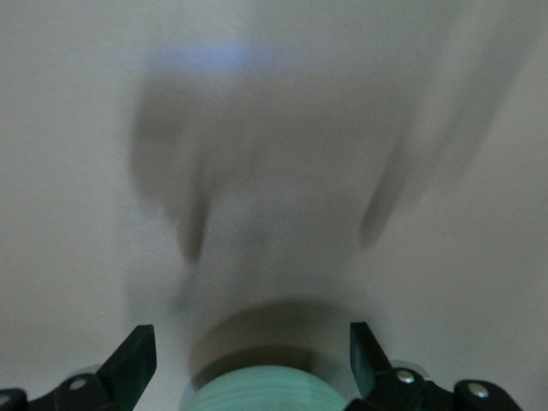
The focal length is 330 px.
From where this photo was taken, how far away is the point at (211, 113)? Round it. 0.15 m
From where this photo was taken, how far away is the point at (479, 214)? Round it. 0.18 m
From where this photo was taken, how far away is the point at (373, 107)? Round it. 0.15 m
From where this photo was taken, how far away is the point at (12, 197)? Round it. 0.16 m
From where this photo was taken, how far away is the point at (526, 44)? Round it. 0.14 m
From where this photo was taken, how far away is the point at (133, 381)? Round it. 0.12 m
